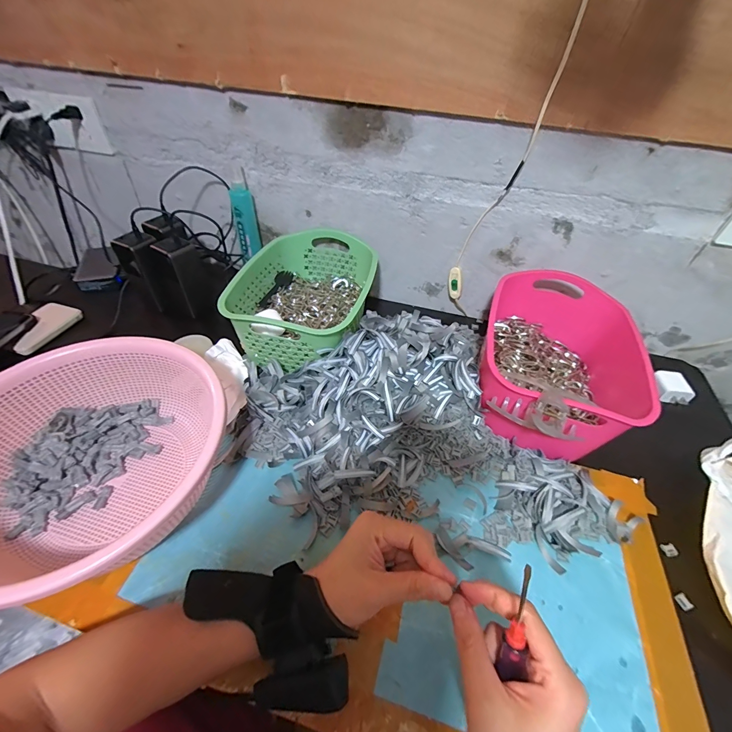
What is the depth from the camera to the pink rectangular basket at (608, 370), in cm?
48.5
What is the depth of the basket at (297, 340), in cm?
57.6
